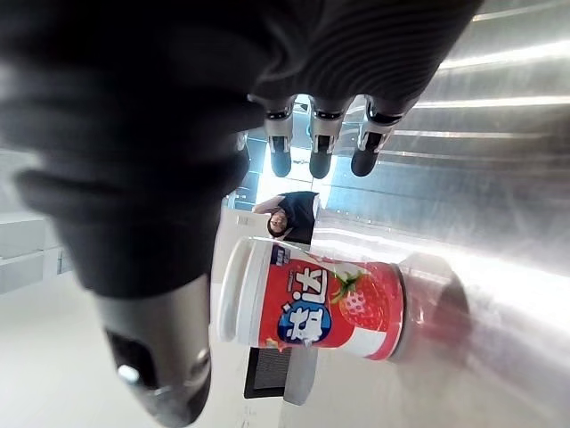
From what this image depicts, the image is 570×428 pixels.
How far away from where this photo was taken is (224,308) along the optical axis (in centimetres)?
13.4

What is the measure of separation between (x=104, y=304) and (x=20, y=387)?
1.871 metres

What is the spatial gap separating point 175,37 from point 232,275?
0.109 metres

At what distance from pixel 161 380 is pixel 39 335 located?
2.279 meters

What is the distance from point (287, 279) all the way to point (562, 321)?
0.102m

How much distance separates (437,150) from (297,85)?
0.400 ft

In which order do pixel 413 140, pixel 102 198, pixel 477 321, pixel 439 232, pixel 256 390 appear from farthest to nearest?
1. pixel 256 390
2. pixel 413 140
3. pixel 439 232
4. pixel 477 321
5. pixel 102 198

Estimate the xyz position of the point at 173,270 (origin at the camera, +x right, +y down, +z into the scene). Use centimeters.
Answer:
(-2.4, 1.1, 6.1)

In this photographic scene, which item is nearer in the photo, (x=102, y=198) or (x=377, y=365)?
(x=102, y=198)

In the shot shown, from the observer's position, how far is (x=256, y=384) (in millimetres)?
865

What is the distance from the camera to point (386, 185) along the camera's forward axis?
0.237 metres

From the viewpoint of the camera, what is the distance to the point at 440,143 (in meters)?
0.166

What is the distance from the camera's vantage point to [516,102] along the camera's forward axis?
11.5cm

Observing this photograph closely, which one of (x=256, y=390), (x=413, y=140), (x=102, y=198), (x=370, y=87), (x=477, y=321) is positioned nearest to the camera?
(x=102, y=198)

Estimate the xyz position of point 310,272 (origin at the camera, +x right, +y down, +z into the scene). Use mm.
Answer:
(17, 26, 144)

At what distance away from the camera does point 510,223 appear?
0.109 metres

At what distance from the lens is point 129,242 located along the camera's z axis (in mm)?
55

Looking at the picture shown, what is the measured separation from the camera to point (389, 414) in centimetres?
17.5

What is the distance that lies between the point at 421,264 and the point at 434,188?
0.047m

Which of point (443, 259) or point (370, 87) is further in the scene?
point (443, 259)

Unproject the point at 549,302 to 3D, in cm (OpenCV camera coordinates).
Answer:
(9.1, 2.7, 8.9)

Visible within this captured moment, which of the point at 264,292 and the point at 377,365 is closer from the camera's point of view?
the point at 264,292

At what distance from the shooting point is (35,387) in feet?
4.165
